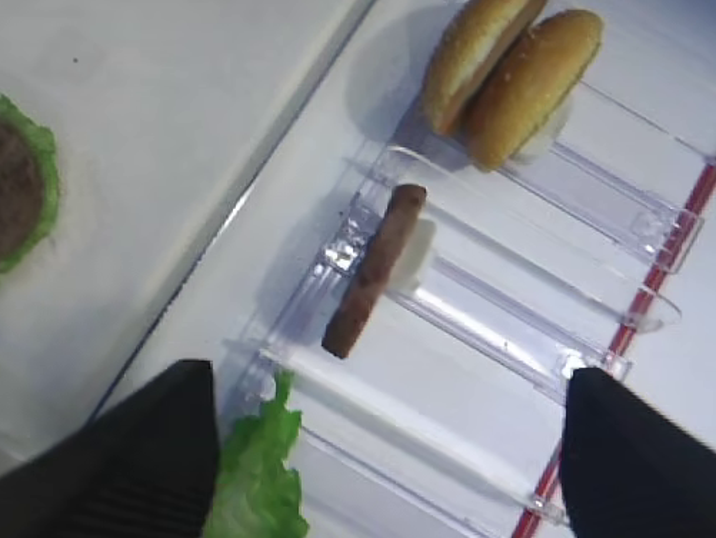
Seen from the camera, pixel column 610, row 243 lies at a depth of 400 mm.
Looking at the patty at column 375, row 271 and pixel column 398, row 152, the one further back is pixel column 398, row 152.
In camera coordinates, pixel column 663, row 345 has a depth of 392 mm.
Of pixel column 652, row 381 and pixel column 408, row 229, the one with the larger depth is pixel column 652, row 381.
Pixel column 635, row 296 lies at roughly 396 mm from the camera.
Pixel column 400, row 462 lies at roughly 378 mm from the camera.
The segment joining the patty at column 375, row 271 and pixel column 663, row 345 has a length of 198 mm.
